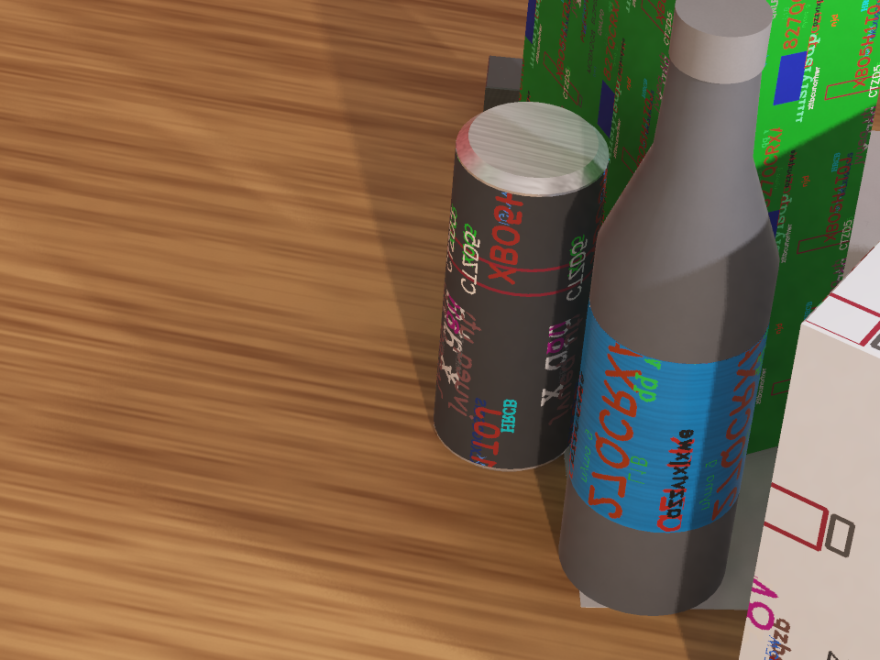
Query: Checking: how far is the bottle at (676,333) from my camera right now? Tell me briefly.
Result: 90.0 centimeters from the camera.
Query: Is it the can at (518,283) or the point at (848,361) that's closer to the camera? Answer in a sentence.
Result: The point at (848,361) is nearer the lens.
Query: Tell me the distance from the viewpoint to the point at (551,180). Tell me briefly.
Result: About 95.0 centimeters.
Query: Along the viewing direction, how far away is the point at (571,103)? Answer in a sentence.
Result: The point at (571,103) sits about 105.9 centimeters away.
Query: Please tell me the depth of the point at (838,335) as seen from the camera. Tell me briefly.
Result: 80.6 centimeters or so.
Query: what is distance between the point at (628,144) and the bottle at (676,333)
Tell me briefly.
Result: Close to 13.9 centimeters.
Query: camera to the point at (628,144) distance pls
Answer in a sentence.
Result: The camera is 102.1 centimeters from the point at (628,144).
